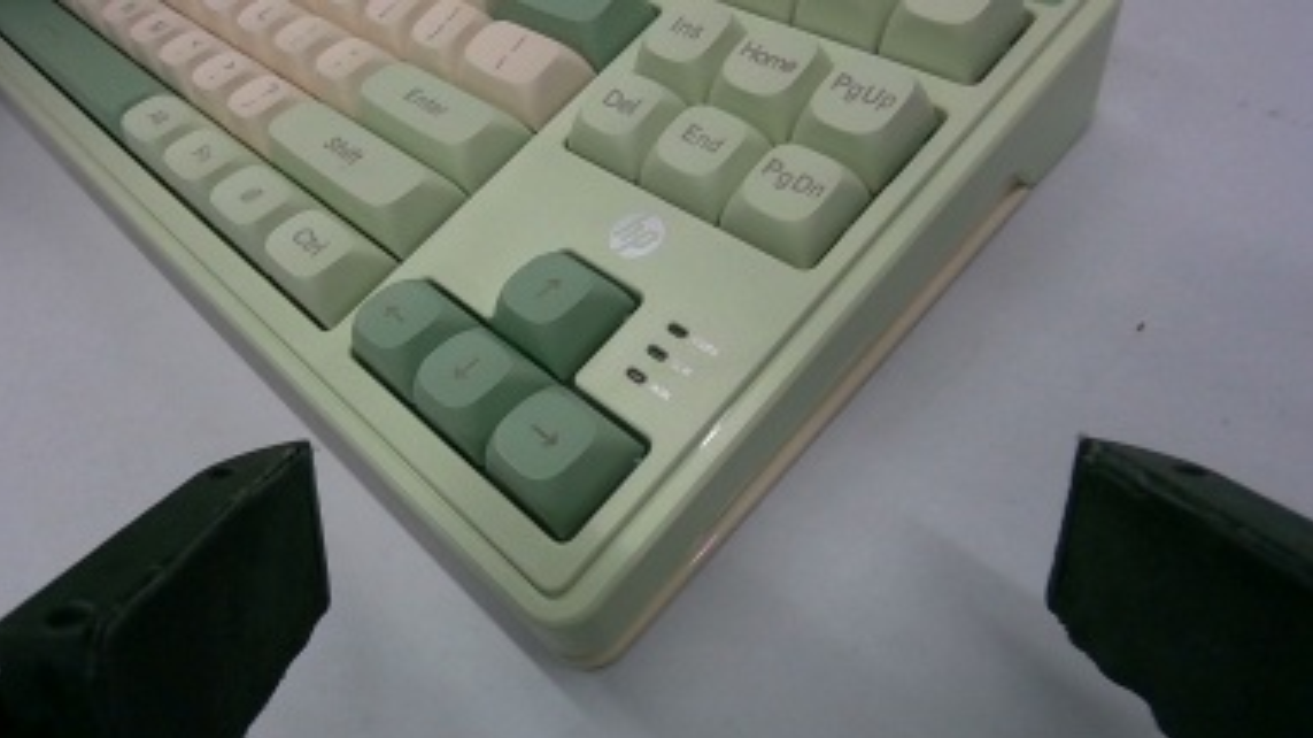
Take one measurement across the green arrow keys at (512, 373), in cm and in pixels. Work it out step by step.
Real span ~ 3.5 cm
Edge pixels: (452, 439), (602, 277)
Span in the image = sqrt((602 - 452)**2 + (439 - 277)**2) = 221 px
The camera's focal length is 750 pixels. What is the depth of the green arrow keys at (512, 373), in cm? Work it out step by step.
Depth = focal length * real span / span in the image = 750 * 3.5 / 221 = 11.9 cm
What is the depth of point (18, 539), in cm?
15.5
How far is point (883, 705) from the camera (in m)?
0.11
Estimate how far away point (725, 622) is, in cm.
11.8
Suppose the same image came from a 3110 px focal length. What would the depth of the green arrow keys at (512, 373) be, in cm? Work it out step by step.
Depth = focal length * real span / span in the image = 3110 * 3.5 / 221 = 49.3 cm
